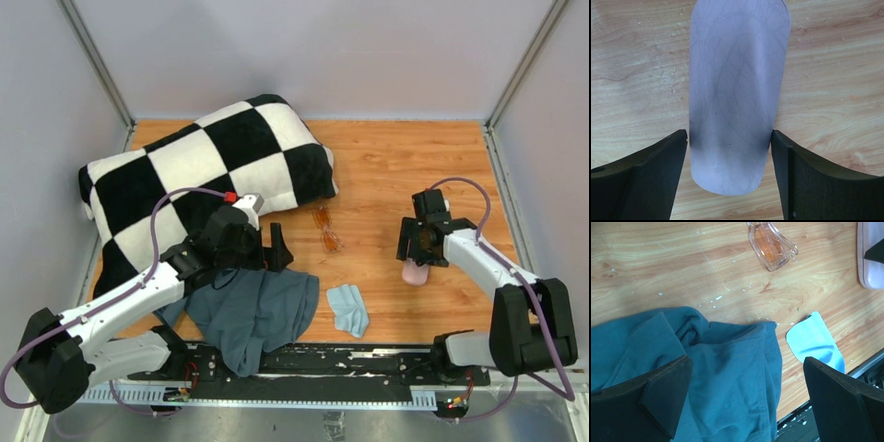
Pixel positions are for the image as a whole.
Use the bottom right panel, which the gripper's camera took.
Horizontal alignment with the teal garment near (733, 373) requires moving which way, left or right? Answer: left
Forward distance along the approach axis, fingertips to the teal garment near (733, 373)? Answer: about 3.0cm
